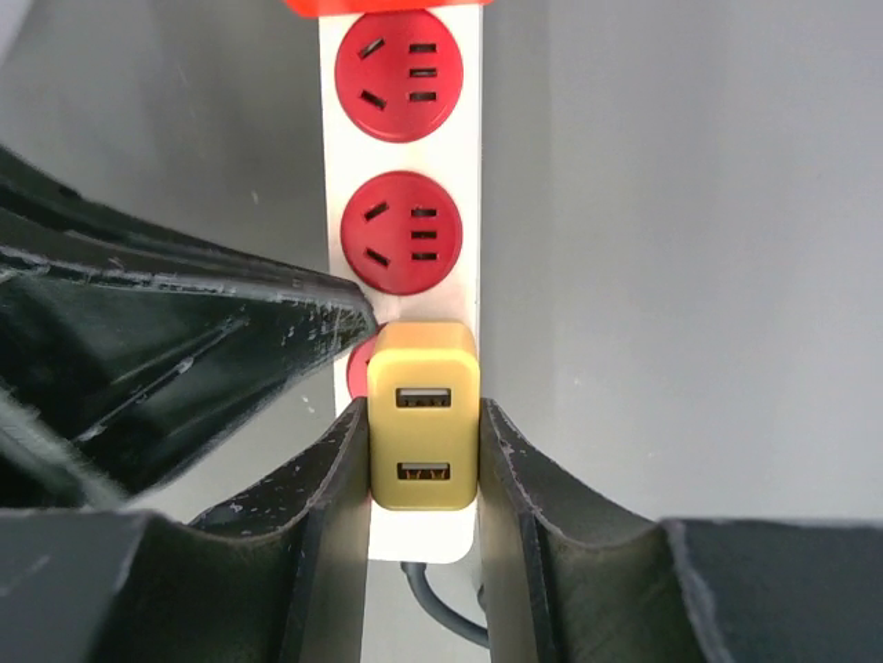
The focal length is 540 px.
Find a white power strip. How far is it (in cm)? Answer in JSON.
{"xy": [433, 537], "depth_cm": 18.9}
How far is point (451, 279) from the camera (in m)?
0.167
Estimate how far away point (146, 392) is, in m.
0.134
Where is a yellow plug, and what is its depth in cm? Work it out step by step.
Position in the image: (424, 394)
Edges: (423, 322), (423, 508)
Apparent size = 508 − 322 = 186 px
True size ≈ 4.7 cm
Distance = focal length × true size ÷ apparent size = 540 × 4.7 ÷ 186 = 13.6 cm
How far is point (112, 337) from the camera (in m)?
0.127
